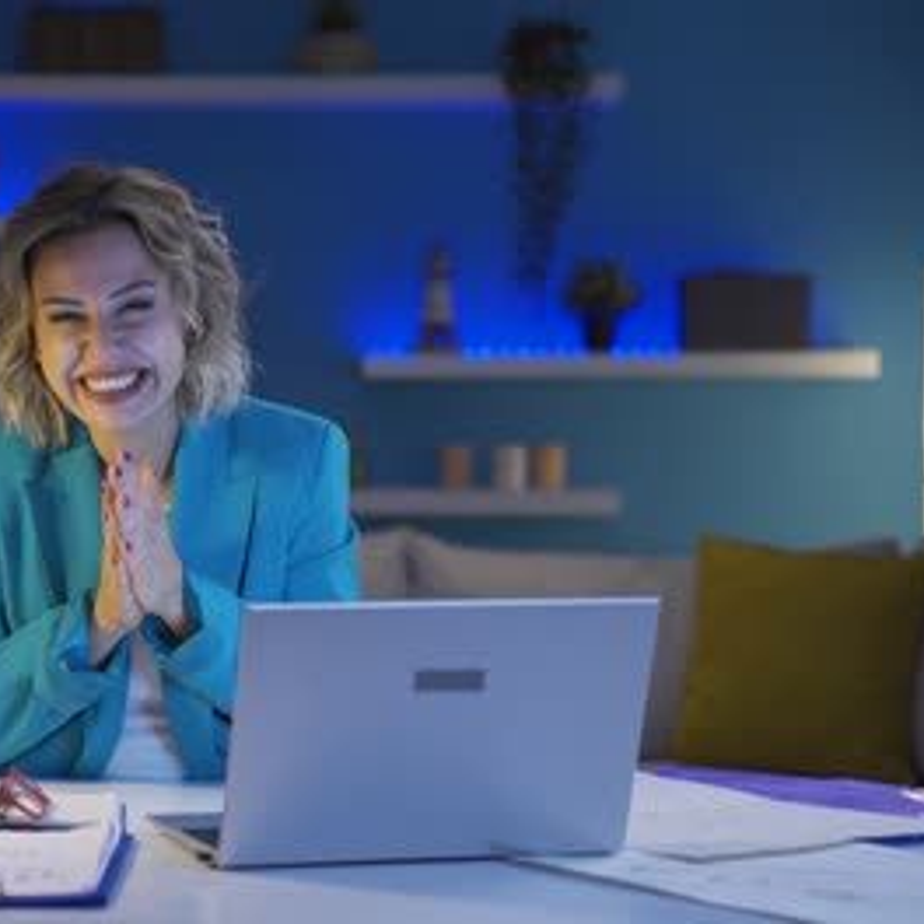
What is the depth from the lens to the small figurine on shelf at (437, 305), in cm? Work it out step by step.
Opposite edges: (437, 244), (437, 354)
True size parallel to the image plane ≈ 25.2 cm
Size in the image = 354 − 244 = 110 px
Focal length ≈ 2080 px
Depth = focal length × true size / size in the image = 2080 × 25.2 / 110 = 476.5 cm
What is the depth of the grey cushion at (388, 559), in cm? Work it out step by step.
Opposite edges: (386, 529), (386, 599)
True size parallel to the image plane ≈ 13.7 cm
Size in the image = 599 − 529 = 70 px
Depth = focal length × true size / size in the image = 2080 × 13.7 / 70 = 407.1 cm
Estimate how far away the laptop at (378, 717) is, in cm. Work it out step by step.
Opposite edges: (156, 819), (628, 807)
True size parallel to the image plane ≈ 31.6 cm
Size in the image = √((628 − 156)² + (819 − 807)²) = 472 px
Depth = focal length × true size / size in the image = 2080 × 31.6 / 472 = 139.3 cm
